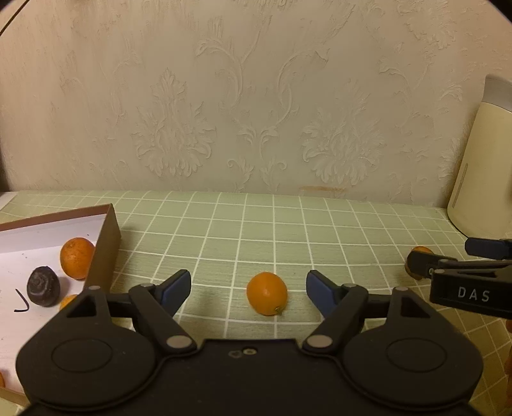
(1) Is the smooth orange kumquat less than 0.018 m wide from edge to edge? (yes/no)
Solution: no
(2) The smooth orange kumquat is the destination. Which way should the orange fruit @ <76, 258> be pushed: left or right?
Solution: right
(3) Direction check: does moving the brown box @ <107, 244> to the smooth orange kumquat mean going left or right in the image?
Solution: right
